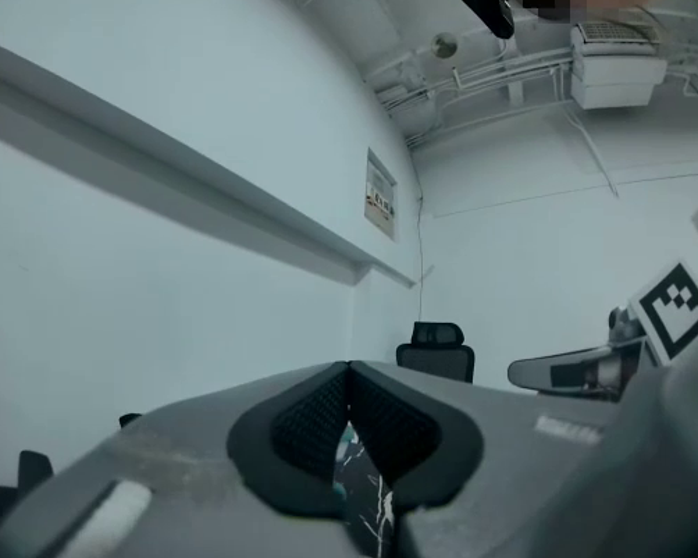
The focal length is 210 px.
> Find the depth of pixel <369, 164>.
126.1 cm
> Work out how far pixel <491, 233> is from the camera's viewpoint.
145.7 cm
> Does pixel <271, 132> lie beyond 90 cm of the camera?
No
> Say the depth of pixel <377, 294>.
123.2 cm
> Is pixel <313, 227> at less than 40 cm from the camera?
No
